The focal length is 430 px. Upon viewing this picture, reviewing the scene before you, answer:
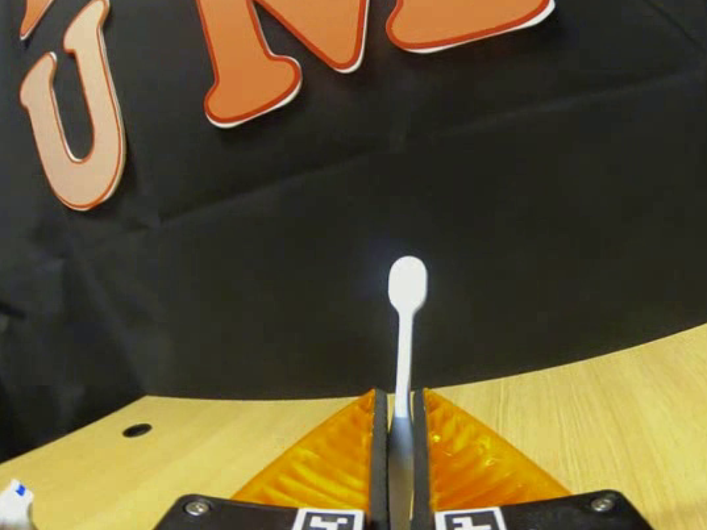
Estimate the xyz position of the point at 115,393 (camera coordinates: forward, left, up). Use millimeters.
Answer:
(737, 493, -314)

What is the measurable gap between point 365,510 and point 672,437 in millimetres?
309

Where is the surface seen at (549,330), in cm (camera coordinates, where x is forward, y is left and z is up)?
(42.6, -21.3, -8.8)

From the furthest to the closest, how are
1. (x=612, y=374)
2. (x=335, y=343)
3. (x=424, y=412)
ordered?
(x=335, y=343) > (x=612, y=374) > (x=424, y=412)

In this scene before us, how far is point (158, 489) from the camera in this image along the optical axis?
0.394 m

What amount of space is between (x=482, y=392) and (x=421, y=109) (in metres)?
0.359

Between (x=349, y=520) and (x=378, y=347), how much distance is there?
43.9 cm

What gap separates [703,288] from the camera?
0.342 metres

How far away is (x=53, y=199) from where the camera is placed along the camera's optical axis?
63.1cm

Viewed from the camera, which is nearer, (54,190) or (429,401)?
(429,401)

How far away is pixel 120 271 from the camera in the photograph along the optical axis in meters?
0.624

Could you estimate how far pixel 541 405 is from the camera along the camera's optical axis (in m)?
0.383

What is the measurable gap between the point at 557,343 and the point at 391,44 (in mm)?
402

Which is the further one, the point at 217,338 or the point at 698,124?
the point at 217,338

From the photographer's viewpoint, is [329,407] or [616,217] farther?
[329,407]

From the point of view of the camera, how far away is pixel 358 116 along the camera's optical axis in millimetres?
393

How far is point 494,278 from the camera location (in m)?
0.421

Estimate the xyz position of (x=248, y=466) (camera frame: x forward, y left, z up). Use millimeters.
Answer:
(428, 125, -266)

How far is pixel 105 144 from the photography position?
0.525 meters

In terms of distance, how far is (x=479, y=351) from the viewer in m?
0.466

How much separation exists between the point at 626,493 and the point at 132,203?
676mm

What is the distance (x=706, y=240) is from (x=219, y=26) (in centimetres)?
59.9

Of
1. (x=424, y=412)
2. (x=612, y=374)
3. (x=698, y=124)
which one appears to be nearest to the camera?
(x=424, y=412)
